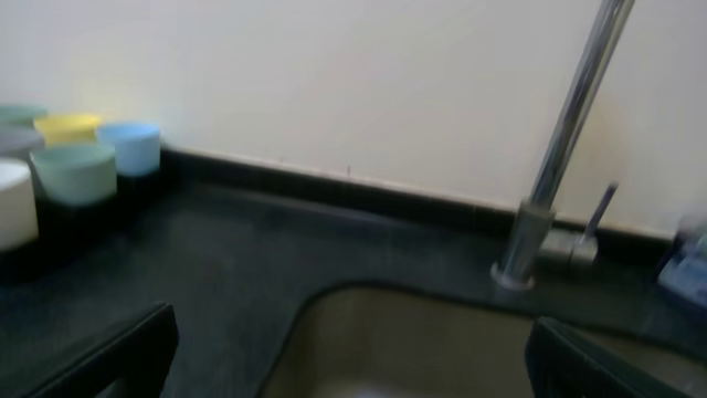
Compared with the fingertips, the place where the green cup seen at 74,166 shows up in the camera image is higher.
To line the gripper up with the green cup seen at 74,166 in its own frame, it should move 30.7 cm to the left and 7.7 cm down.
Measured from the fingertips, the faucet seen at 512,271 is 37.8 cm away.
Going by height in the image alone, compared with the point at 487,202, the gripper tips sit lower.
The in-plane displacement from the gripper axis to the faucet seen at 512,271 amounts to 18.3 cm to the right and 19.8 cm down.
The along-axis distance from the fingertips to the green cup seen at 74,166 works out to 28.3 cm.
